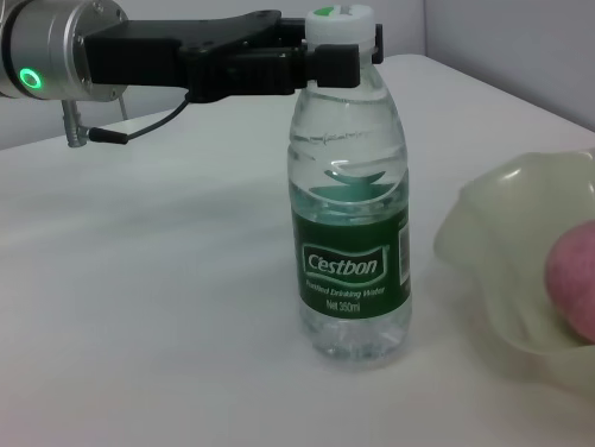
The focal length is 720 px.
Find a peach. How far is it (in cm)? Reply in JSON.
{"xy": [587, 275], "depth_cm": 34.2}
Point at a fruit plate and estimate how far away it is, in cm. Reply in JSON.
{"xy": [498, 234], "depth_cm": 41.3}
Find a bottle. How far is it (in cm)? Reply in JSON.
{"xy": [354, 234], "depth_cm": 35.5}
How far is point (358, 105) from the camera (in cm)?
34.2
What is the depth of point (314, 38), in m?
0.333
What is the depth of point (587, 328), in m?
0.345
